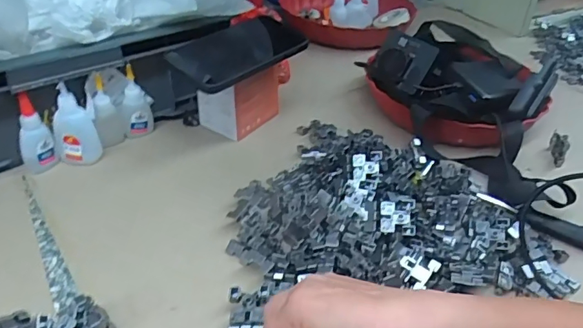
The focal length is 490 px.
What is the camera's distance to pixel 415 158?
0.534 m

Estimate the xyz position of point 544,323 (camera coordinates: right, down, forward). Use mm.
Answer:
(167, 105, 312)

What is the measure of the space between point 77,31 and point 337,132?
0.309 meters

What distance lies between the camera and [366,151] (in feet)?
1.723

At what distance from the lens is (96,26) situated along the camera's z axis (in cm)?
54.0

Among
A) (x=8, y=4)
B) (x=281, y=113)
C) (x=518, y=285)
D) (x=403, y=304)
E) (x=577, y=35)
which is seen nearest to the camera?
(x=403, y=304)

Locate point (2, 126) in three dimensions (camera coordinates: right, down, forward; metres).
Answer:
(-0.293, -0.039, 0.530)

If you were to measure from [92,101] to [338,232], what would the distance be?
1.038 ft

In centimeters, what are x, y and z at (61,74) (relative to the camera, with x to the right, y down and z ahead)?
(-23.3, -9.2, 52.5)

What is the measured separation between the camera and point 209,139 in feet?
2.037

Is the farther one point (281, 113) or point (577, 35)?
point (577, 35)

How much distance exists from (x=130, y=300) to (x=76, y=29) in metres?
0.279

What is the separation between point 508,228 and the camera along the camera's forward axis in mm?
467

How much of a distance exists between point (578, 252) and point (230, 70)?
44.9 cm

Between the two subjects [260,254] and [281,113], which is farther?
[281,113]

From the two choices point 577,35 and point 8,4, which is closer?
point 8,4

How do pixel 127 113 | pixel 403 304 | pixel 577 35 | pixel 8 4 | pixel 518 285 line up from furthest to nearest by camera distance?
pixel 577 35, pixel 127 113, pixel 8 4, pixel 518 285, pixel 403 304

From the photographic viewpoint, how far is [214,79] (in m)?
0.627

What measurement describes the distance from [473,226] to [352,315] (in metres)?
0.229

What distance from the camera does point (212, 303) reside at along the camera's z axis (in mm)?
422

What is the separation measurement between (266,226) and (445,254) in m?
0.168

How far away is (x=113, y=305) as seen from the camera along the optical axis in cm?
42.0

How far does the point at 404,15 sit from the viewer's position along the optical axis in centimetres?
90.7
